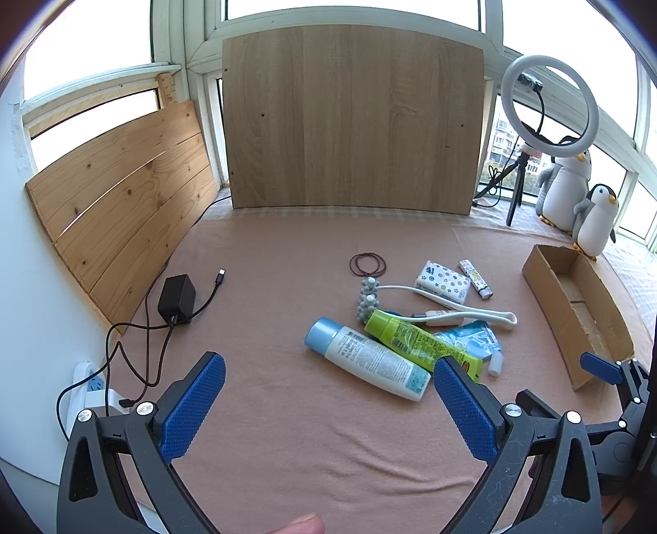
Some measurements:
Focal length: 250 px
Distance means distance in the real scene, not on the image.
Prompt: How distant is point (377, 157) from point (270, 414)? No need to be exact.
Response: About 48 centimeters.

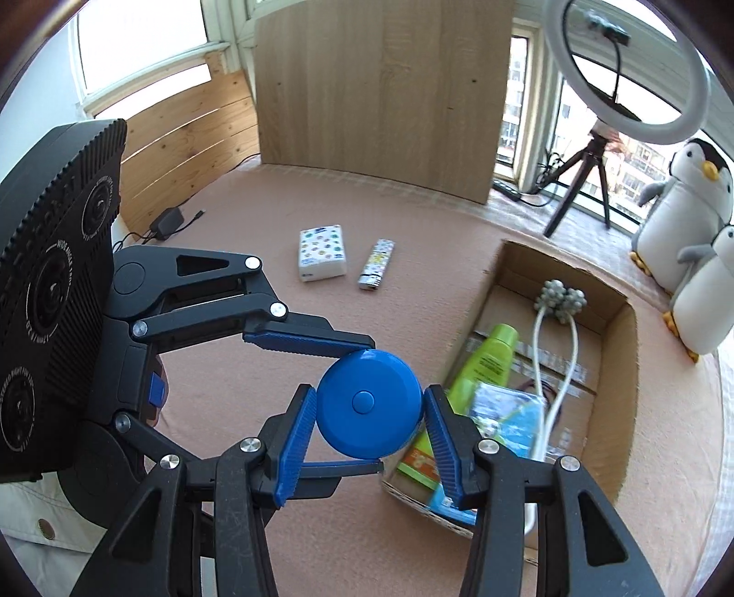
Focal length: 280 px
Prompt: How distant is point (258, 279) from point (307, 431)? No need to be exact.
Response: About 7 centimeters.

